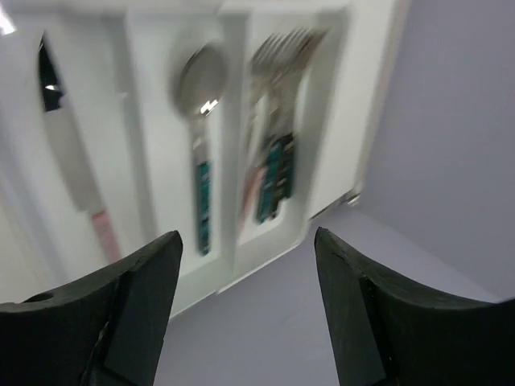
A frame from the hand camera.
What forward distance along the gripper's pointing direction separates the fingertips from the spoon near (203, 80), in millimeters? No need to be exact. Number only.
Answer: 120
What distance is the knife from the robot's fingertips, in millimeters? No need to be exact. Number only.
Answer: 129
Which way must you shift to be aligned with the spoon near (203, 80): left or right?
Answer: left
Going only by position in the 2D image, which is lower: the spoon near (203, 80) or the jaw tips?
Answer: the jaw tips
